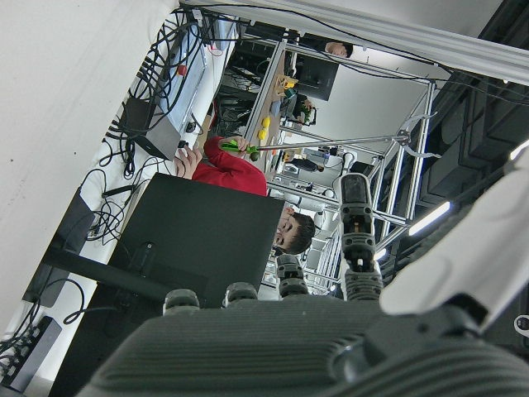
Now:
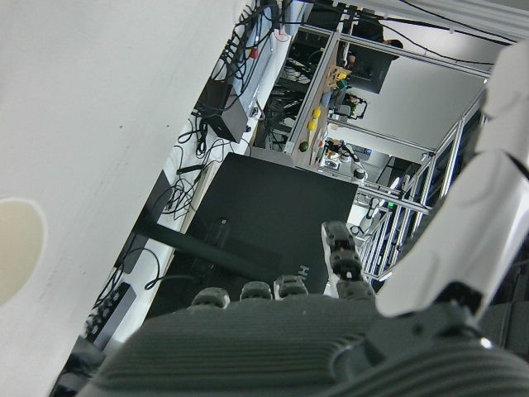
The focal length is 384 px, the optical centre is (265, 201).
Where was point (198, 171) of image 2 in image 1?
[129, 192]
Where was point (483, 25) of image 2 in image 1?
[392, 42]
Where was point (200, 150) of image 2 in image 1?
[129, 171]
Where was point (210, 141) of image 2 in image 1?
[140, 160]
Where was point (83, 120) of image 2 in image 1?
out of view
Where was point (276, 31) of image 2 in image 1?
[208, 46]
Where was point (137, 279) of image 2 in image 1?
[61, 312]
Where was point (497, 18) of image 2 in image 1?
[405, 37]
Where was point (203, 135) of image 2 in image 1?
[131, 155]
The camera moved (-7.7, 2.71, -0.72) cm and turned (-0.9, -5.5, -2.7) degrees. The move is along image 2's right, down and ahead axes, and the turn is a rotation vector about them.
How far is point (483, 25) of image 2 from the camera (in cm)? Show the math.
Match in image 1: (392, 42)
Lens distortion: small
Without the rotation = (392, 42) rotated by (0.9, 5.5, 2.7) degrees = (443, 36)
Disparity in x = 443 − 483 = -40 px
Pixels from centre = 443 − 265 = 178 px
Depth = (focal length × move right − pixels from centre × move ahead) ÷ disparity = (384 × (-7.7) − 178 × (-0.72)) ÷ (-40) = (-2956.8 − (-128.16)) ÷ (-40) = -2828.64 ÷ (-40) = 70.7 cm
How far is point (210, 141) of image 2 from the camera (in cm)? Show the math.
Match in image 1: (140, 160)
Lens distortion: small
Without the rotation = (140, 160) rotated by (0.9, 5.5, 2.7) degrees = (182, 150)
Disparity in x = 182 − 210 = -28 px
Pixels from centre = 182 − 265 = -83 px
Depth = (focal length × move right − pixels from centre × move ahead) ÷ disparity = (384 × (-7.7) − (-83) × (-0.72)) ÷ (-28) = (-2956.8 − 59.76) ÷ (-28) = -3016.56 ÷ (-28) = 107.7 cm
